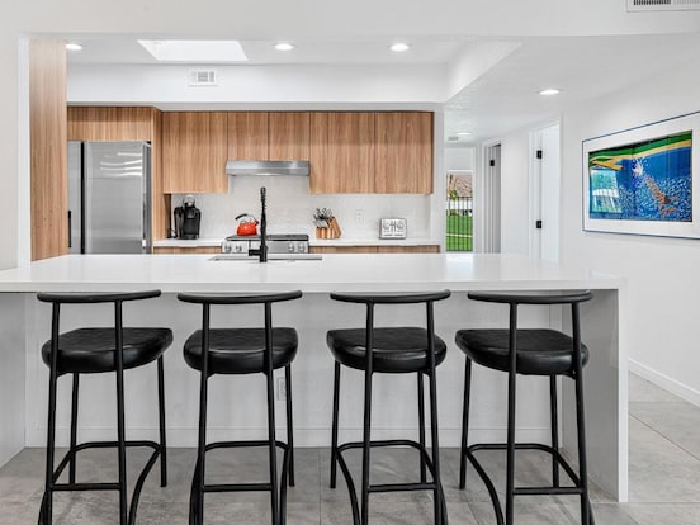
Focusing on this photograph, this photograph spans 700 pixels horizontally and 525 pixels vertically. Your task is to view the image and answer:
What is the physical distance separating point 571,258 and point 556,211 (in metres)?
1.30

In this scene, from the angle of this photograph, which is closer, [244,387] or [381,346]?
[381,346]

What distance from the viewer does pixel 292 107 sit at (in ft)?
19.3

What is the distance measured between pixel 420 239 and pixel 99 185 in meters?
3.00

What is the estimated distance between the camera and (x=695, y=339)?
410 cm

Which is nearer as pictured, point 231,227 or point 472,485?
point 472,485

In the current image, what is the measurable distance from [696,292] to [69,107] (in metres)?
5.15

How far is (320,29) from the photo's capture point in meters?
3.26

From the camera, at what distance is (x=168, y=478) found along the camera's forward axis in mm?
2850

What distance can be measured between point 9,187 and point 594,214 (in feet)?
14.1

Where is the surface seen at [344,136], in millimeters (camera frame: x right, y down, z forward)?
(-53, -1177, 6162)

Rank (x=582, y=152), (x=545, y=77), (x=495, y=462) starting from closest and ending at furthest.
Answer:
(x=495, y=462) → (x=545, y=77) → (x=582, y=152)

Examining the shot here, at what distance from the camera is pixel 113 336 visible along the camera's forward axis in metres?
2.56

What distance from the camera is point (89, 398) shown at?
3.20 metres

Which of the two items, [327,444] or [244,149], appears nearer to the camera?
[327,444]

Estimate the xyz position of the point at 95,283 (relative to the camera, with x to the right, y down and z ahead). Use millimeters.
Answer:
(-999, 82, 2586)

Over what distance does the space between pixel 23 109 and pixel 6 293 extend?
0.92 meters

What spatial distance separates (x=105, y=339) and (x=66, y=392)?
2.84 ft

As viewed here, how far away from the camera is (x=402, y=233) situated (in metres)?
6.54

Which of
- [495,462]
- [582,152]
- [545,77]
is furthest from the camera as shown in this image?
[582,152]

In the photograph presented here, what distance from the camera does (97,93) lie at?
5592 millimetres

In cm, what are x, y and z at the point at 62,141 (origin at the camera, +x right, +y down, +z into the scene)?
(-187, -79, 428)

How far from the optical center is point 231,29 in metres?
3.25
